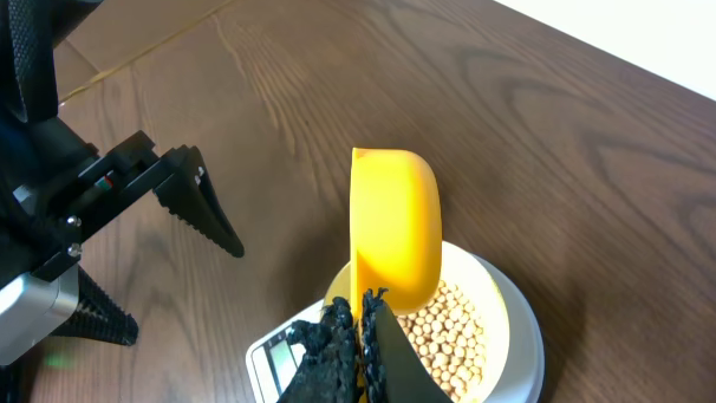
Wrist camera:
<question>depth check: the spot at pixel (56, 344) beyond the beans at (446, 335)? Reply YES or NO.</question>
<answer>YES</answer>
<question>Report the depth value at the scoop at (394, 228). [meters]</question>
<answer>0.114 m</answer>
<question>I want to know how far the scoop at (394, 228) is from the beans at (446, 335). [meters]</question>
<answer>0.171 m</answer>
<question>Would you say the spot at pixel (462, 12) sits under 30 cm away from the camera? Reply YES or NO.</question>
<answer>NO</answer>
